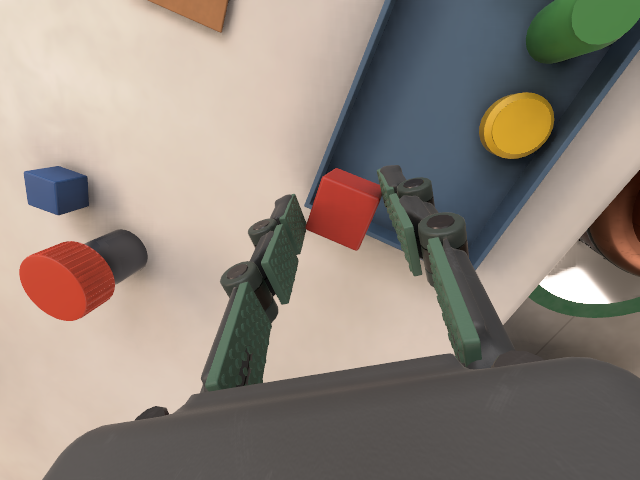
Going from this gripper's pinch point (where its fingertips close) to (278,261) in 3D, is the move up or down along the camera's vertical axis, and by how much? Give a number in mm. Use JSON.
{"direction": "down", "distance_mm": 24}

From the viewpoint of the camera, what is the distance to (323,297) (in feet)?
1.053

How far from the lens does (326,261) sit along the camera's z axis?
304mm

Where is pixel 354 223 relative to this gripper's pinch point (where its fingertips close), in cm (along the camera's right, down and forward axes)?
(0.9, 0.5, 0.9)

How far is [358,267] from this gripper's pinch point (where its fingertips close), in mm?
139

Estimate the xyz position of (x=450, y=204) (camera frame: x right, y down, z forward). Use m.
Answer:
(0.110, -0.030, 0.256)

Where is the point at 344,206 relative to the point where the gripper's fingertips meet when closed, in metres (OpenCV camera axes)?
(0.003, -0.005, 0.007)

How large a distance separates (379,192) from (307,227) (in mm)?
48

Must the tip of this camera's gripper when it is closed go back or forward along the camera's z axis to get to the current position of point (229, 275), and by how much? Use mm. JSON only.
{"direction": "back", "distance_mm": 48}

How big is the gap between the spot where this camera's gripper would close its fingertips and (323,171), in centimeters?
8.7

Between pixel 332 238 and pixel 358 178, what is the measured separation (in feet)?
0.145

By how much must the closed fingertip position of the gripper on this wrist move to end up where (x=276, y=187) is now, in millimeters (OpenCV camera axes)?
(-52, -35, 116)

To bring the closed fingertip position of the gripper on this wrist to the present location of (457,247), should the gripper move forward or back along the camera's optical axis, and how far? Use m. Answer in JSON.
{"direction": "back", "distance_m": 0.066}

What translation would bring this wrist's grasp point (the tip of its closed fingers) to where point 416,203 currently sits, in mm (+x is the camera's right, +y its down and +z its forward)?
(30, -1, -41)

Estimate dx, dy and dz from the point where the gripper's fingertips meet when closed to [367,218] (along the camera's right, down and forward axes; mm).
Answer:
(16, 2, 6)

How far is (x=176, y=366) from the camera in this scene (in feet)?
1.343

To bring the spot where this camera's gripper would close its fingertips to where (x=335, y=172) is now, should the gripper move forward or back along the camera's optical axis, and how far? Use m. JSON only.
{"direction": "forward", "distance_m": 0.021}

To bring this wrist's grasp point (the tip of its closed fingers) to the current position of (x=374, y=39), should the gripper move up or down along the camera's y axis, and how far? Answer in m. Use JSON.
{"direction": "up", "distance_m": 0.118}

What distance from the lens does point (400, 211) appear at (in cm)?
12.5

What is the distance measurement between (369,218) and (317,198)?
0.033 metres
